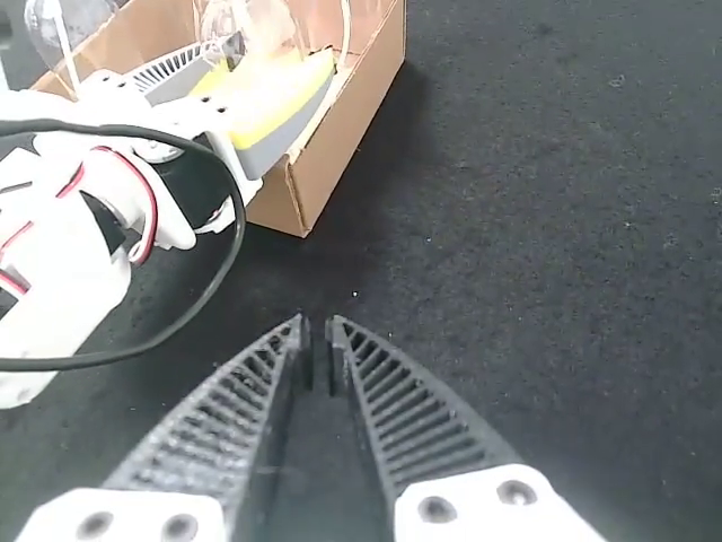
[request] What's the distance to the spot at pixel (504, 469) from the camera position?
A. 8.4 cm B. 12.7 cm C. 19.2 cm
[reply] A. 8.4 cm
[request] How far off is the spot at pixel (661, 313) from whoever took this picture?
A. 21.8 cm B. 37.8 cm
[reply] A. 21.8 cm
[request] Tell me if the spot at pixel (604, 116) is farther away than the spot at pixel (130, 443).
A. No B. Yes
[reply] B. Yes
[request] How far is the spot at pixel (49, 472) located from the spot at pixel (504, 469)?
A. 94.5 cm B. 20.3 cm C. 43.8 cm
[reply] B. 20.3 cm
